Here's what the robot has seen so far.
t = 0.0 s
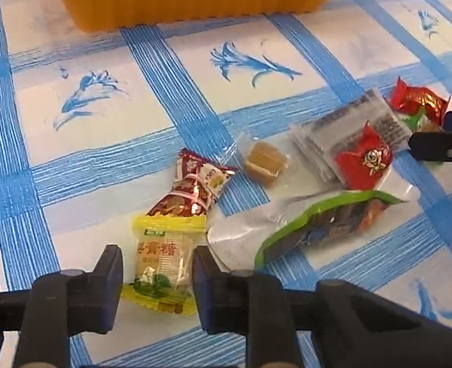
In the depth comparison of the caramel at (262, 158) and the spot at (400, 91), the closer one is the caramel at (262, 158).
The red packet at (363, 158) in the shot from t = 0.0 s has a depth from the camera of 0.22 m.
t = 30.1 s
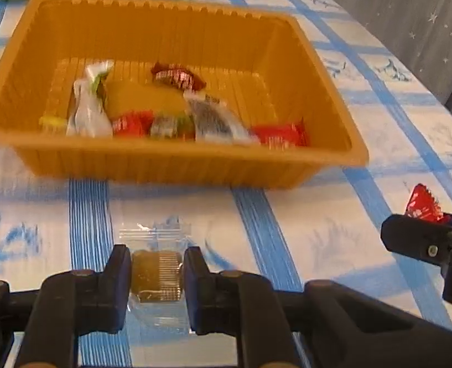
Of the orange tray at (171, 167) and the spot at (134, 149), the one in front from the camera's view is the spot at (134, 149).
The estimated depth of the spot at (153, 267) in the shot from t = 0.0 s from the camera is 0.16 m.
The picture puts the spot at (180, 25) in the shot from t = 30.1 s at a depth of 0.39 m.
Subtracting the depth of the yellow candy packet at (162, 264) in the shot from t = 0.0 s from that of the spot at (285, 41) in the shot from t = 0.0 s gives 0.16 m.
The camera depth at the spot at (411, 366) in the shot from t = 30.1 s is 0.06 m.
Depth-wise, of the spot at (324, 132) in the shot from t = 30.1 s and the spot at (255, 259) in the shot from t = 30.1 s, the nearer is the spot at (255, 259) in the shot from t = 30.1 s.
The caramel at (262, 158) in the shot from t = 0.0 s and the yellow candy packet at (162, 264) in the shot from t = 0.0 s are 0.10 m apart.
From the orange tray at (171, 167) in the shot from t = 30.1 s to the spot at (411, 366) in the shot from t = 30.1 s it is 0.24 m.
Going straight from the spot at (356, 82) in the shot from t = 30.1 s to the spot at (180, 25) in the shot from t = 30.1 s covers 0.23 m.
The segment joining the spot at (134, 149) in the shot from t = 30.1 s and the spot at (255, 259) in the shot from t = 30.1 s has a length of 0.11 m.
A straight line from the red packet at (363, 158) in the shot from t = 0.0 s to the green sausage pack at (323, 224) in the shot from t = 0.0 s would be 0.05 m long.
